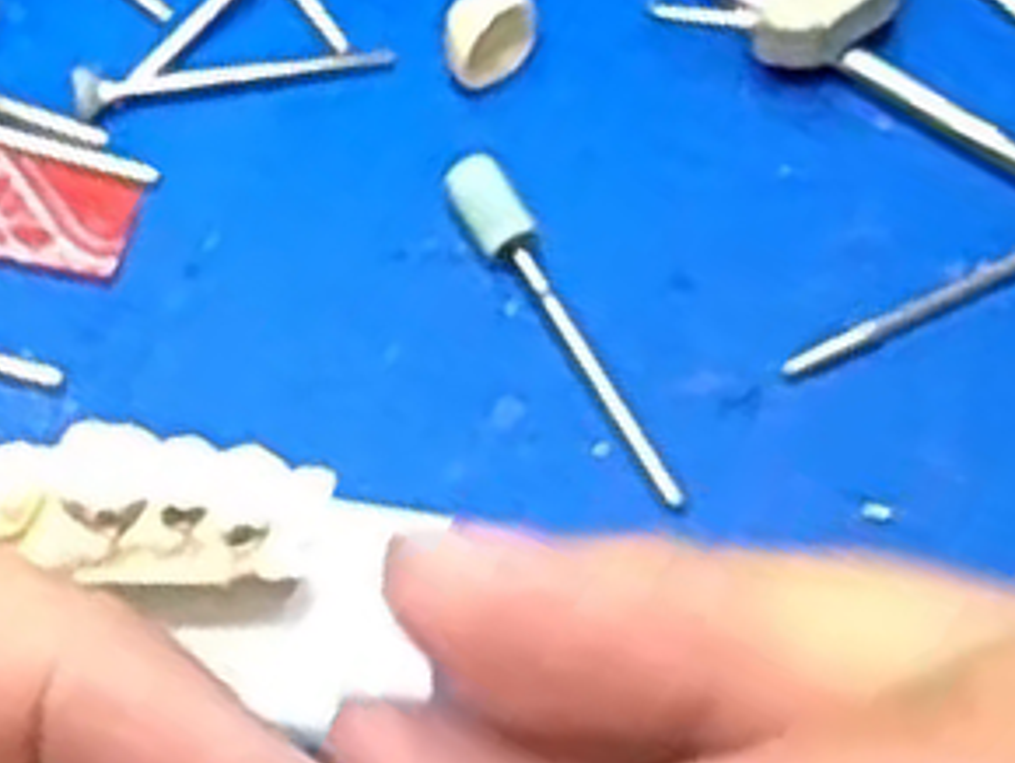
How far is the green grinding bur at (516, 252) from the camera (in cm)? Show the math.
Opposite edges: (464, 155), (675, 513)
Physical size ≈ 4.8 cm
Apparent size = √((675 − 464)² + (513 − 155)²) = 416 px
Focal length ≈ 2290 px
Distance from the camera = focal length × physical size / apparent size = 2290 × 4.8 / 416 = 26.4 cm
